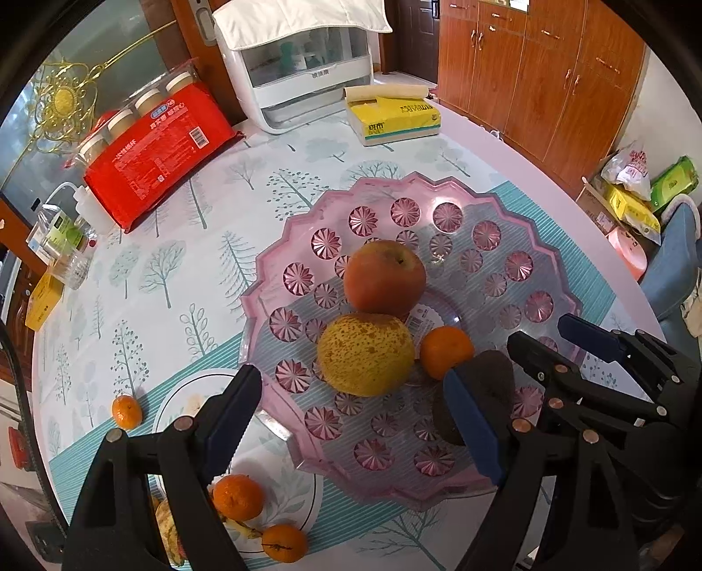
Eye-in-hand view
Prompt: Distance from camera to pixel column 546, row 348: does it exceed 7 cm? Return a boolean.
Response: true

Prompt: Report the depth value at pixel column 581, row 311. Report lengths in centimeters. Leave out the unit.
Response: 16.2

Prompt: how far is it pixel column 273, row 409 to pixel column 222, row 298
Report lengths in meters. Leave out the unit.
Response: 0.173

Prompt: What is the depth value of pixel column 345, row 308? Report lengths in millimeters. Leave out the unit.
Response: 251

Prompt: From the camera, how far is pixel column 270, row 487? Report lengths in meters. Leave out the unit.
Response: 0.196

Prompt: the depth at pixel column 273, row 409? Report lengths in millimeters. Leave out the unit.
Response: 164

